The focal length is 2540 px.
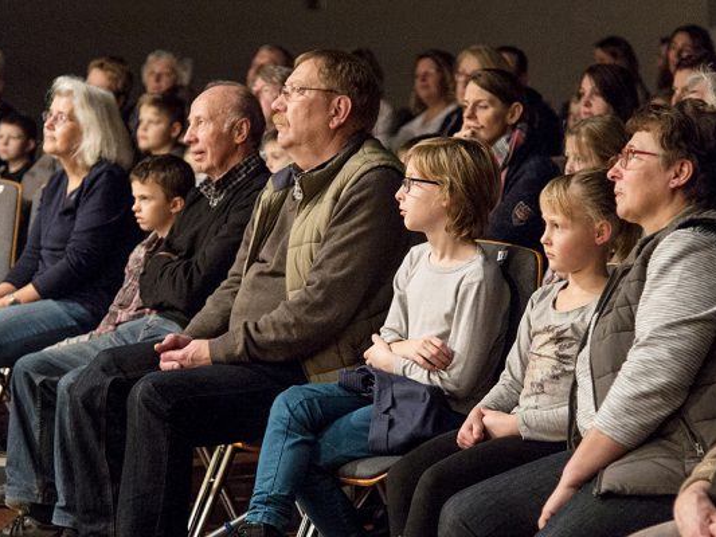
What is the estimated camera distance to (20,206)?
9.28 m

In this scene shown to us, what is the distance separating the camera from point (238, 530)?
5.71 m

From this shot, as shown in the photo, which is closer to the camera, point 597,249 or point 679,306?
point 679,306

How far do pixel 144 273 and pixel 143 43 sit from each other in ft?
27.9

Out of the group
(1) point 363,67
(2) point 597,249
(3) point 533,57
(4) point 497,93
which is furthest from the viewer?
(3) point 533,57

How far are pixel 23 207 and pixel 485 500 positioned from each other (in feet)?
17.7

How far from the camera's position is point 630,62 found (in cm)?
1127

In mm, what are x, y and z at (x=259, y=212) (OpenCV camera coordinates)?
(-265, -151, 6873)

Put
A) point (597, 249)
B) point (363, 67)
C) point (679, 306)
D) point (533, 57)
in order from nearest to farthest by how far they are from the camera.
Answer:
point (679, 306) < point (597, 249) < point (363, 67) < point (533, 57)

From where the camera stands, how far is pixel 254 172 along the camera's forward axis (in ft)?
24.5

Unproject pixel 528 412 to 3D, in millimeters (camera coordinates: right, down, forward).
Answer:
(347, 293, 5158)

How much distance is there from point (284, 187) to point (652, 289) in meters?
2.46

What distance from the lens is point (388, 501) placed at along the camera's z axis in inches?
209

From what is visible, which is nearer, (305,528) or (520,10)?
(305,528)

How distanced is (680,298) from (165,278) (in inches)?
124

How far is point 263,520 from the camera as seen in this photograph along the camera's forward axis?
5663 millimetres

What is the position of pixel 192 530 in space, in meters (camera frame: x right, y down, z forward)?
(-0.44, 0.70, 6.78)

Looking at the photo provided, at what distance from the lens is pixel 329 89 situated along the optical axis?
21.7ft

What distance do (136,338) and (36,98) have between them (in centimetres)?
835

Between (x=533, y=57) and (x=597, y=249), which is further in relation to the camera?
(x=533, y=57)

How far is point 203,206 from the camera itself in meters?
7.52

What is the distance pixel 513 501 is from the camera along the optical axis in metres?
4.72

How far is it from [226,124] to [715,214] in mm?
3216
